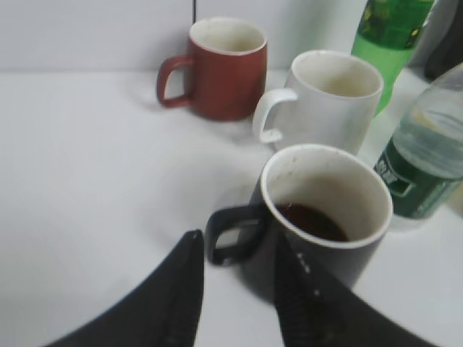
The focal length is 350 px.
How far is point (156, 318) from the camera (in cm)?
6.9
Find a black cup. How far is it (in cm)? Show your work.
Position in the image: (320, 177)
Endpoints: (255, 290), (348, 153)
Size in the image = sqrt((348 - 255)^2 + (290 - 153)^2) = 166 px
Physical size: about 11.6 cm
Depth = focal length * physical size / size in the image = 350 * 11.6 / 166 = 24.5 cm
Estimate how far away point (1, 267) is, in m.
0.25
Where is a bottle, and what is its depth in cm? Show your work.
Position in the image: (391, 24)
Endpoints: (356, 34), (409, 58)
Size in the image = sqrt((409 - 356)^2 + (58 - 34)^2) = 58 px
Physical size: about 5.6 cm
Depth = focal length * physical size / size in the image = 350 * 5.6 / 58 = 33.8 cm
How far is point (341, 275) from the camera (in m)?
0.21
